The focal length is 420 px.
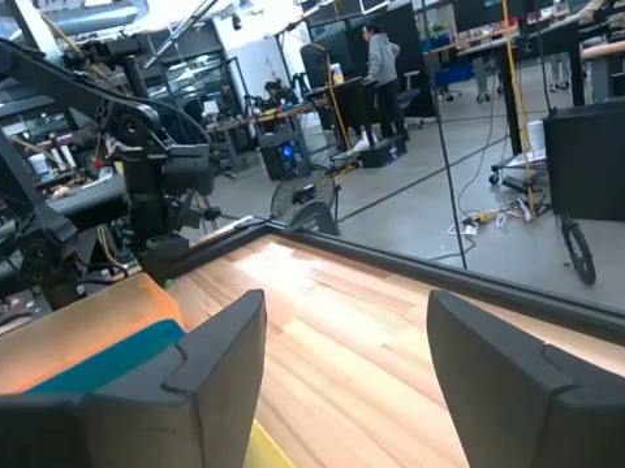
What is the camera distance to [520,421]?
0.223 feet

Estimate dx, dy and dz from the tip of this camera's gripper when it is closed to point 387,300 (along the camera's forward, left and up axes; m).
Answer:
(0.366, -0.075, -0.056)

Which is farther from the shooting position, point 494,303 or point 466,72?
point 466,72

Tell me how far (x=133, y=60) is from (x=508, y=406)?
1407mm

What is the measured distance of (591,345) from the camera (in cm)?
32.8

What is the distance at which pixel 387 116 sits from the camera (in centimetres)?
438.3

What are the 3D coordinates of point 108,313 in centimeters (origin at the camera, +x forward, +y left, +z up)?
(59.0, 28.8, -11.3)

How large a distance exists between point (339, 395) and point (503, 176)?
114.18 inches

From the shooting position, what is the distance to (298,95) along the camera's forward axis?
477.9cm

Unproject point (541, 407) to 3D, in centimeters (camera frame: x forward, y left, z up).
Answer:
(6.3, -3.4, -2.6)

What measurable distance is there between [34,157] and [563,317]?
3942 mm

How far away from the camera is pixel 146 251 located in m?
0.646

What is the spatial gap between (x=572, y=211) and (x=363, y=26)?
288.3 centimetres

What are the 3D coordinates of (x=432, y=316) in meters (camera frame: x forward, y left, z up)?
(0.102, -0.029, -0.020)

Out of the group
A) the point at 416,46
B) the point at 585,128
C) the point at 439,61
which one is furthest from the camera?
the point at 439,61

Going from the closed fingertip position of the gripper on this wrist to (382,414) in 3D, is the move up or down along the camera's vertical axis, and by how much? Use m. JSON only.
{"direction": "down", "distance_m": 0.120}

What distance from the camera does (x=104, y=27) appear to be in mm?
4846

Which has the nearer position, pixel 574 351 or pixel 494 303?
pixel 574 351

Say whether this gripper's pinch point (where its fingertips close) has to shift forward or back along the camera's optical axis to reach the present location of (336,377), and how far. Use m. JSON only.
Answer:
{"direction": "forward", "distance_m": 0.271}

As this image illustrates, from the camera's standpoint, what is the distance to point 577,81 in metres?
2.546

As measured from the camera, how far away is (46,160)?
3417mm

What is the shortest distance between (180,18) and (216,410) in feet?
18.670

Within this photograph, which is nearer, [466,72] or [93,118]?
[93,118]

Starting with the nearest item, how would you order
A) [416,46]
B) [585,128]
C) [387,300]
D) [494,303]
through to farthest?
[494,303] → [387,300] → [585,128] → [416,46]

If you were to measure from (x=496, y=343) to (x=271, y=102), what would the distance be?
5.067 m

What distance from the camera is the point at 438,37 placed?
4.374m

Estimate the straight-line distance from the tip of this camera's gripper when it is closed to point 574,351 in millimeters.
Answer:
302
